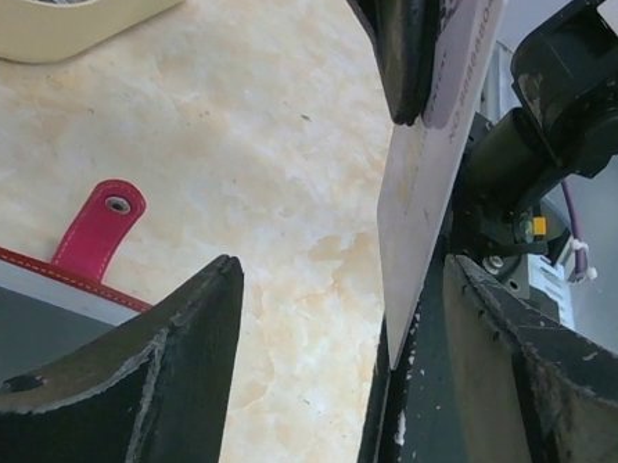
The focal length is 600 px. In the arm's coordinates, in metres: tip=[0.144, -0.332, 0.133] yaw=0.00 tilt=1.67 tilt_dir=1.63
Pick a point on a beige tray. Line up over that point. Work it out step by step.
Beige tray: at (25, 29)
Spot straight below the gripper: (172, 450)
Gap right in the picture: about -0.117 m
Gap up in the picture: about 0.156 m
Picture right, in the arm's axes = (cos(yaw), sin(yaw)) = (cos(0.00), sin(0.00)) = (1.000, 0.000)
Picture up, in the arm's axes = (-sin(yaw), cos(yaw)) = (0.000, 1.000)
Move = gap right * picture right + gap up * picture up = -0.117 * (1.000, 0.000) + 0.156 * (0.000, 1.000) = (-0.117, 0.156) m
Target = tip + move = (0.144, -0.332) + (-0.117, 0.156) = (0.027, -0.176) m
Length of the move = sqrt((-0.117)^2 + 0.156^2) = 0.195 m
Lined up before moving (within 0.02 m)? 0.195 >= 0.02, so no
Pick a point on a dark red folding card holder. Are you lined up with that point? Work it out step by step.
Dark red folding card holder: at (111, 212)
Spot straight below the gripper: (172, 450)
Gap right in the picture: about -0.052 m
Gap up in the picture: about 0.069 m
Picture right, in the arm's axes = (cos(yaw), sin(yaw)) = (cos(0.00), sin(0.00)) = (1.000, 0.000)
Picture up, in the arm's axes = (-sin(yaw), cos(yaw)) = (0.000, 1.000)
Move = gap right * picture right + gap up * picture up = -0.052 * (1.000, 0.000) + 0.069 * (0.000, 1.000) = (-0.052, 0.069) m
Target = tip + move = (0.144, -0.332) + (-0.052, 0.069) = (0.092, -0.263) m
Length of the move = sqrt((-0.052)^2 + 0.069^2) = 0.086 m
Lined up (within 0.02 m)? 0.086 >= 0.02, so no
